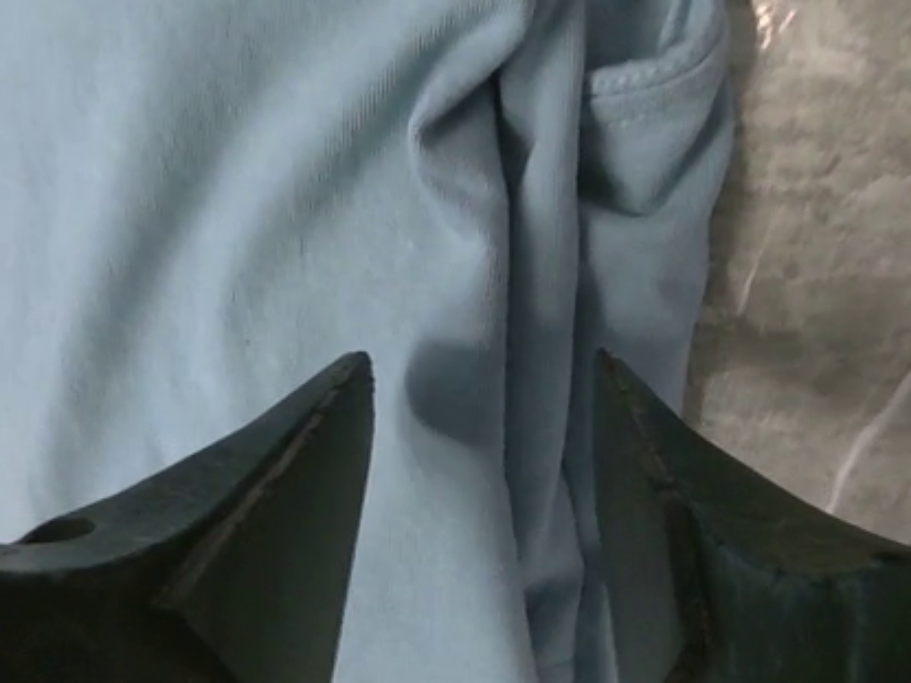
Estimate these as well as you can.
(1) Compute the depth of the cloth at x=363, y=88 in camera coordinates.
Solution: approximately 14.8 cm
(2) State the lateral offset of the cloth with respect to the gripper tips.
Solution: left 2.0 cm
